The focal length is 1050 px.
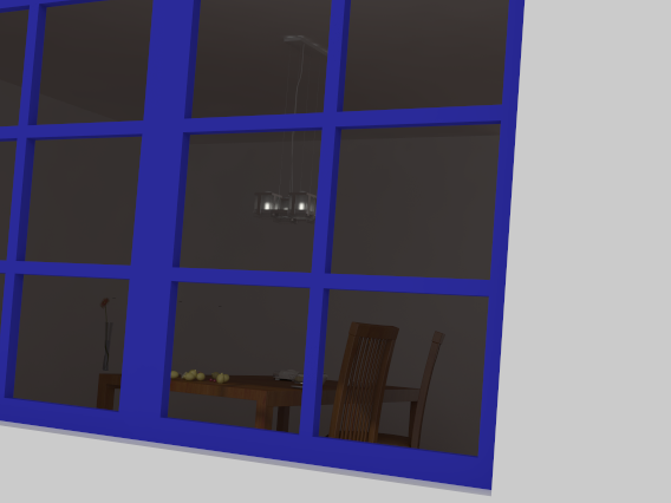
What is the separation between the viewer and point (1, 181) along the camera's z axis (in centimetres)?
676

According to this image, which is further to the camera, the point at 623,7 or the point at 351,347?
the point at 351,347

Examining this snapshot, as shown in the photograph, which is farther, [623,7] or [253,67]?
[253,67]

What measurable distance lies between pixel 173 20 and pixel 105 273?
60 cm

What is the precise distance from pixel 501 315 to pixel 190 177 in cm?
677

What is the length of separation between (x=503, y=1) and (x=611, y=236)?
302 centimetres

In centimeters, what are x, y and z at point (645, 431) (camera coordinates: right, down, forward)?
(52, 30, 177)

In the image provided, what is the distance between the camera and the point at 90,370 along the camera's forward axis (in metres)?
7.59

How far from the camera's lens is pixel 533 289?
1882mm

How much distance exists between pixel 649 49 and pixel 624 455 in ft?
2.28

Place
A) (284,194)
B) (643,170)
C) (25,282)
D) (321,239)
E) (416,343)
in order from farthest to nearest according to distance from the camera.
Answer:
1. (284,194)
2. (416,343)
3. (25,282)
4. (321,239)
5. (643,170)

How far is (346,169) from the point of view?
26.0ft

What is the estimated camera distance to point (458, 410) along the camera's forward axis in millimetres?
7335

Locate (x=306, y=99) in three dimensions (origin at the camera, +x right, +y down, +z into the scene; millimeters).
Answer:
(-187, -968, 6740)

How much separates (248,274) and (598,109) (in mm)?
803

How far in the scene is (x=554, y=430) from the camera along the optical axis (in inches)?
72.3

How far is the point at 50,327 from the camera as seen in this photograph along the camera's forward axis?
23.6ft

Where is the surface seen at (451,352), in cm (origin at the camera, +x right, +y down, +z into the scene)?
(82, 71, 741)

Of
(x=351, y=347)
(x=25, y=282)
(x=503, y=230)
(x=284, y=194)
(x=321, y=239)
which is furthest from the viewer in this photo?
(x=284, y=194)

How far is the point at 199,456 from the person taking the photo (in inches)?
84.7

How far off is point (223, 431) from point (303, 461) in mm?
199

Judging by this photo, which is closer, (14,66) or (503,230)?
(503,230)

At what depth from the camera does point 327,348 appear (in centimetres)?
784
